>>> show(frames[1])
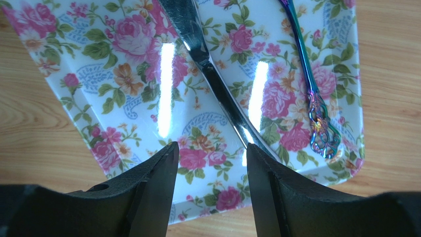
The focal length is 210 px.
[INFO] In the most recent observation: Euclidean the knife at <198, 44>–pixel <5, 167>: 21.9cm
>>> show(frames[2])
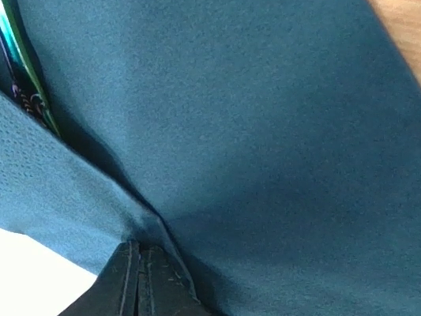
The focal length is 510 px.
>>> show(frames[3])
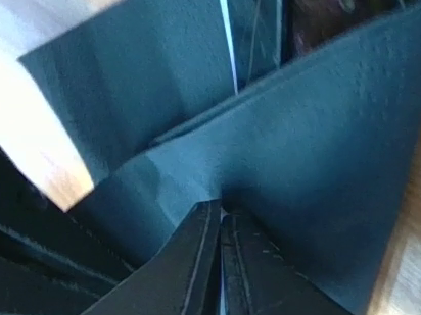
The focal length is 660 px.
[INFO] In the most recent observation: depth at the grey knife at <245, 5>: 11.6cm
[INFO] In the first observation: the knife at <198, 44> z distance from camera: 15.3cm
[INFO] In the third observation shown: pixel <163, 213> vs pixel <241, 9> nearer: pixel <241, 9>
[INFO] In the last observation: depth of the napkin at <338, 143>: 11.0cm
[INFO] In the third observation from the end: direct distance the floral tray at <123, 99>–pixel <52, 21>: 7.2cm
